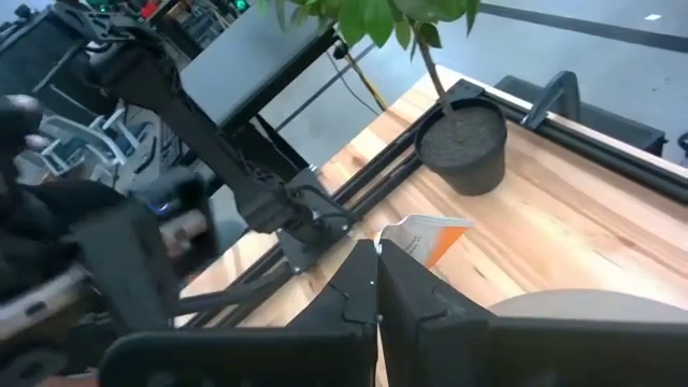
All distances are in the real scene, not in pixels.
From pixel 32,309, how far is pixel 579,118?
About 621mm

Ranking pixel 142,287 and pixel 330,212 by distance from the camera, which comes out farther?
Pixel 330,212

Estimate depth: pixel 460,304.
About 65mm

